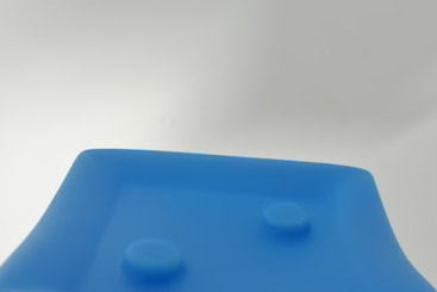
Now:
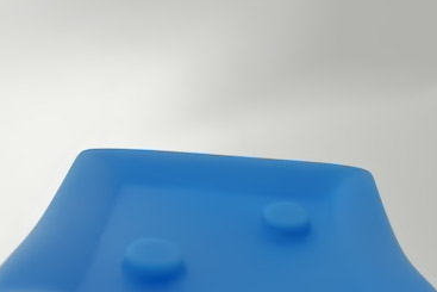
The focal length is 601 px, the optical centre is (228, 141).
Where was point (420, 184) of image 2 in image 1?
out of view
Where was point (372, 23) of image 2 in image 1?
out of view
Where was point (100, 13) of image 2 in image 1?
out of view
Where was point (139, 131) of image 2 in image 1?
[219, 114]
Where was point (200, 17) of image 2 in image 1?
out of view
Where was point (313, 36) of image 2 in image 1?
out of view
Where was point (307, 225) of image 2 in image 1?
on the gripper
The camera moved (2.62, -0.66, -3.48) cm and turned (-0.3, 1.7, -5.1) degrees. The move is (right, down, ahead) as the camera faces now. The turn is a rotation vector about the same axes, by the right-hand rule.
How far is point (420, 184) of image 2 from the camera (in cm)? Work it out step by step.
In image 1: out of view, so can't triangulate
Depth ≈ 23.8 cm
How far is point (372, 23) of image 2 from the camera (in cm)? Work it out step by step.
In image 1: out of view, so can't triangulate
Depth ≈ 21.9 cm
